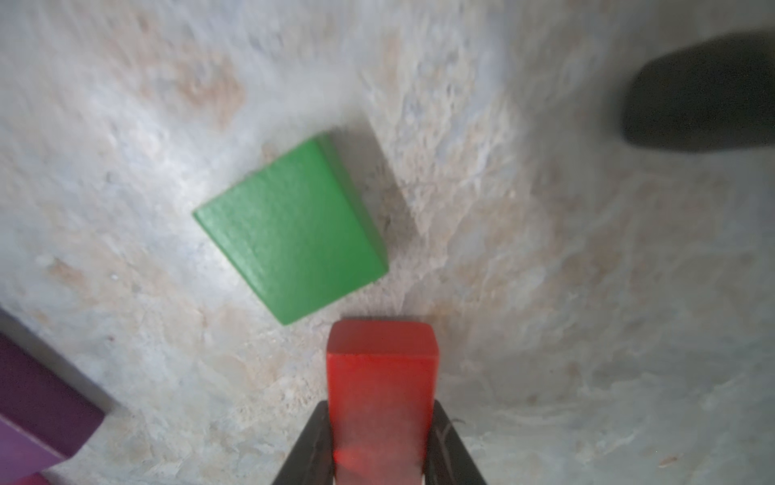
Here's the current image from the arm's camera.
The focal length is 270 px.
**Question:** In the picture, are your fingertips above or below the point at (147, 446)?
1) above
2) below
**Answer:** 1

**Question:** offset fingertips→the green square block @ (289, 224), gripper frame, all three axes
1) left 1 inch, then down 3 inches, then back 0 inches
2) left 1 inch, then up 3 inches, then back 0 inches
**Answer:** 2

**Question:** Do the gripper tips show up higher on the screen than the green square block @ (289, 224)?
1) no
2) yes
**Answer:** 1

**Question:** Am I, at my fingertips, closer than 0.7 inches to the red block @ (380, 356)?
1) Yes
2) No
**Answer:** 2

